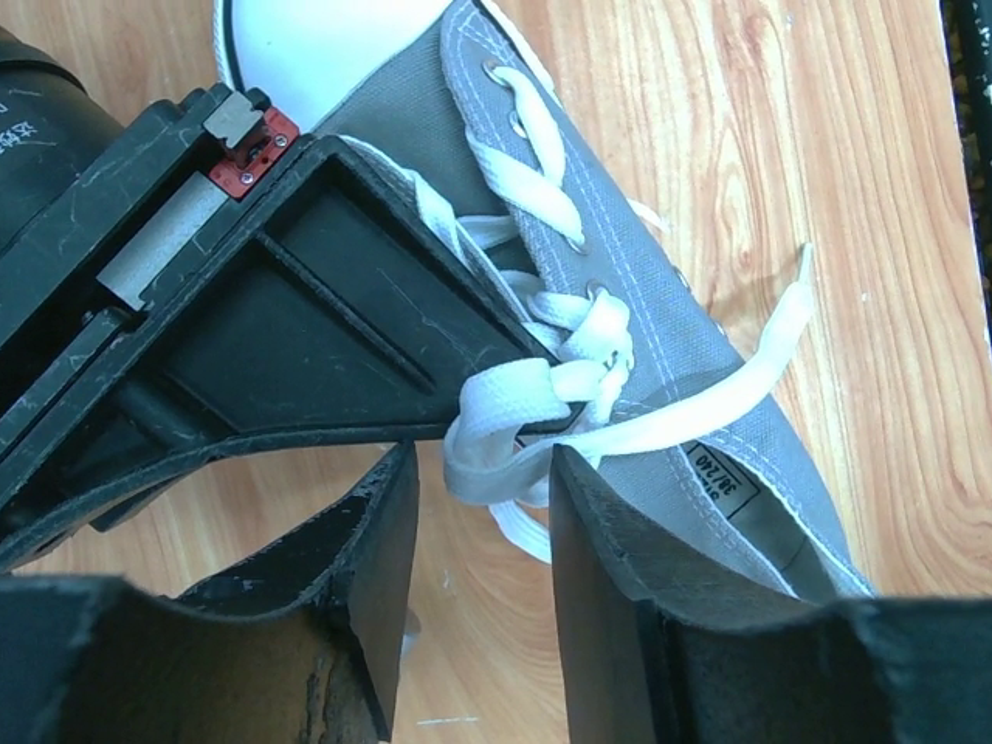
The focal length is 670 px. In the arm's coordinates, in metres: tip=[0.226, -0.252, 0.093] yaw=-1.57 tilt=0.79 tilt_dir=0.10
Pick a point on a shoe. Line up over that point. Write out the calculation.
Shoe: at (422, 81)
Where the gripper would land: (484, 456)
Gap right in the image ≈ -0.021 m
Gap up in the image ≈ 0.092 m
Image right, in the arm's axes = (cos(yaw), sin(yaw)) = (cos(-1.57), sin(-1.57)) = (0.001, -1.000)
Image up, in the arm's axes = (-sin(yaw), cos(yaw)) = (1.000, 0.001)
Move = gap right × image right + gap up × image up = -0.021 × (0.001, -1.000) + 0.092 × (1.000, 0.001) = (0.092, 0.021) m
Target = tip + move = (0.226, -0.252) + (0.092, 0.021) = (0.318, -0.231) m
Length of the move = √(0.092² + 0.021²) = 0.094 m
Lined up to begin with (within 0.02 m)? 0.094 ≥ 0.02, so no
